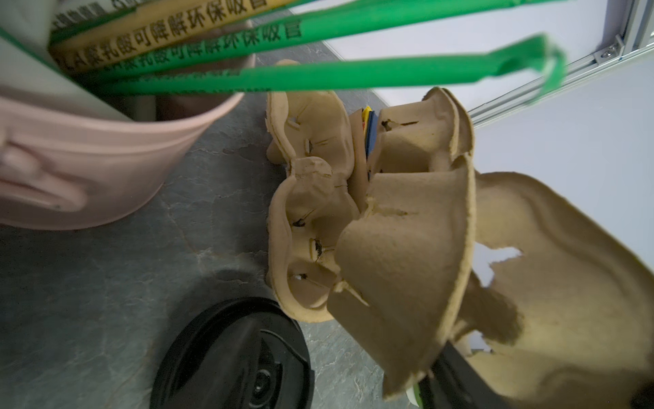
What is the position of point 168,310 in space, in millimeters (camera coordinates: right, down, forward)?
(-100, 62, 140)

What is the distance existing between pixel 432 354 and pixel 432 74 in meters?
0.070

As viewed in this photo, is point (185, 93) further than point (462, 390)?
Yes

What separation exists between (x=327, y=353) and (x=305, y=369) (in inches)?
3.15

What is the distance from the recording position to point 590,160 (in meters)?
0.460

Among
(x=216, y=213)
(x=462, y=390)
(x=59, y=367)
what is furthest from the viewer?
(x=216, y=213)

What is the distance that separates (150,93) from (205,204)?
95mm

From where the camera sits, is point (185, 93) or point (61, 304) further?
point (61, 304)

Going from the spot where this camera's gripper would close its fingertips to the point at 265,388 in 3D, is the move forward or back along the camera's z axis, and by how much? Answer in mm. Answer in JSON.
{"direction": "forward", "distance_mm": 37}

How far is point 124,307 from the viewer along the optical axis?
127 millimetres

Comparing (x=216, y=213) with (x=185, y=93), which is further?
(x=216, y=213)

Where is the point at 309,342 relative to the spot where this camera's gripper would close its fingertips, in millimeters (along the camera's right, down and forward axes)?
(-19, 70, 117)

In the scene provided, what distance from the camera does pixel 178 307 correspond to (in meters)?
0.144

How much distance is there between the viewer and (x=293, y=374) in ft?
0.478

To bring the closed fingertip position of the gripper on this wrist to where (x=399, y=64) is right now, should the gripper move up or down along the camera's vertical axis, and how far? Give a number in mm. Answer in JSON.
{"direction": "up", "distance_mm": 81}

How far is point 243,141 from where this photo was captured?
20.9 cm

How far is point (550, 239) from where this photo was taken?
0.270ft

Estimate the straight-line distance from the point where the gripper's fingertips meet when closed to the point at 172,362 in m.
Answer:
0.093

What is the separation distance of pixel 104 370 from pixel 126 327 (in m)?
0.018

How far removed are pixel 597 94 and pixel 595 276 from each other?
0.646 metres

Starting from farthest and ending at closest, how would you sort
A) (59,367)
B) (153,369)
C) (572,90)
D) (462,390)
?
1. (572,90)
2. (153,369)
3. (59,367)
4. (462,390)

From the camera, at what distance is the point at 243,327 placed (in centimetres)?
8.4

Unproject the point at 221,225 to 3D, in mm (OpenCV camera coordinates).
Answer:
(-84, 17, 176)

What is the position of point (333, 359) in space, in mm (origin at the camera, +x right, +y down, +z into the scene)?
(2, 145, 226)

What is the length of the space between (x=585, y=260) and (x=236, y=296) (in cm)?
18.9

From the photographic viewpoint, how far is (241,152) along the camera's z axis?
20.4 centimetres

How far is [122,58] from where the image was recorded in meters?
0.087
